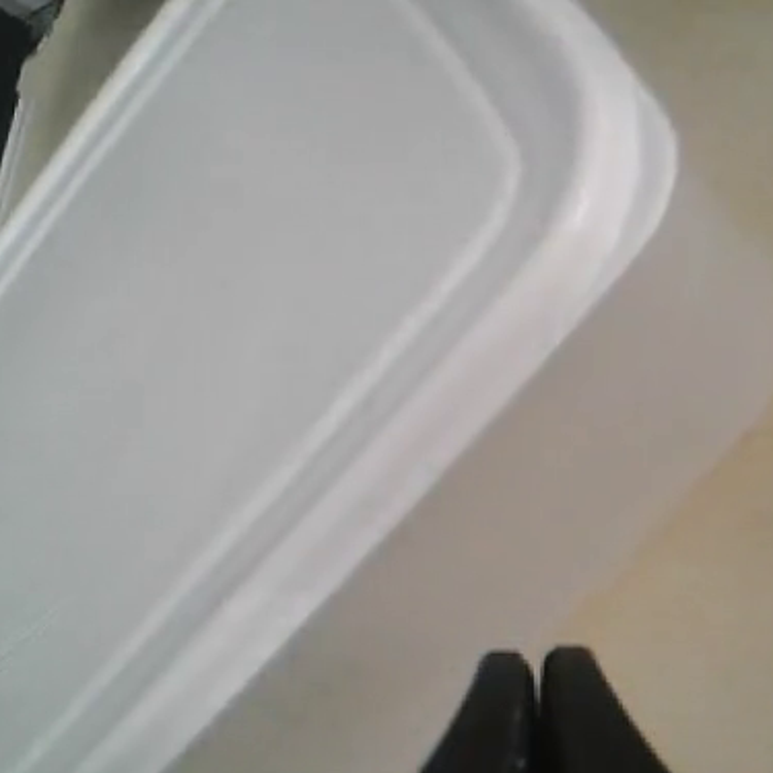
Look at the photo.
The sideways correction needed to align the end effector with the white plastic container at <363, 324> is 2 centimetres left.
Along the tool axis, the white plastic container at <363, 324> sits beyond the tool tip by 4 centimetres.
